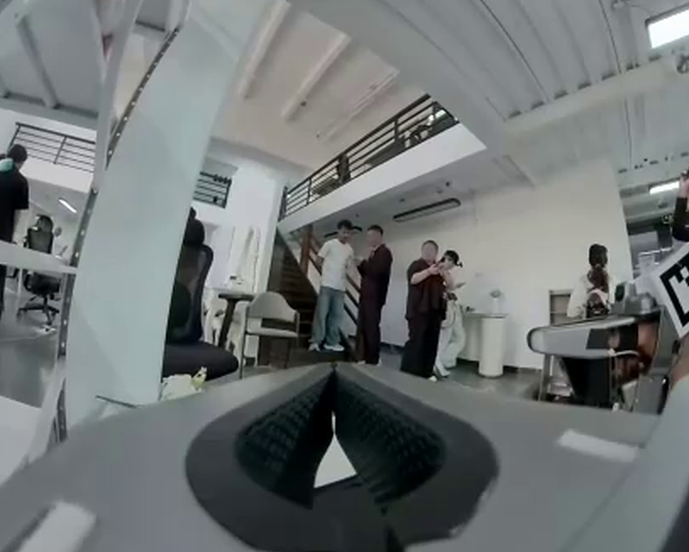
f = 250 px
I'd like the distance from the camera to the spot at pixel (545, 307). I need it in centimeters.

Estimated at 269 cm.

From where this photo was taken, how far away is the spot at pixel (136, 224), in centimeters?

The spot at pixel (136, 224) sits about 46 cm away.

which is deeper the spot at pixel (520, 105) or the spot at pixel (527, 205)

It would be the spot at pixel (527, 205).

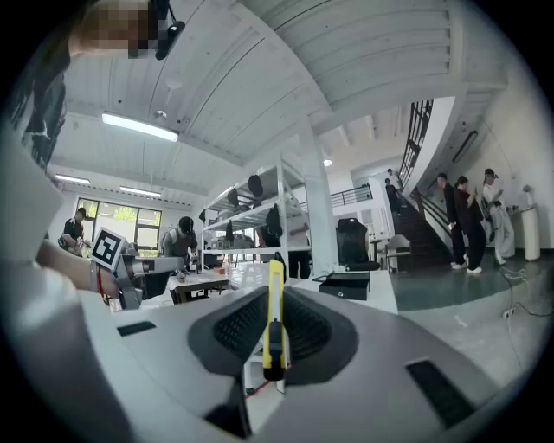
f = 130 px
I'd like the distance from the camera to the spot at pixel (293, 215). I need it in centimeters.

Estimated at 166 cm.

From where this photo was taken, how far away is the spot at pixel (163, 224), in centimeters?

The spot at pixel (163, 224) sits about 385 cm away.

which is deeper the spot at pixel (346, 245) or the spot at pixel (169, 163)

It would be the spot at pixel (169, 163).

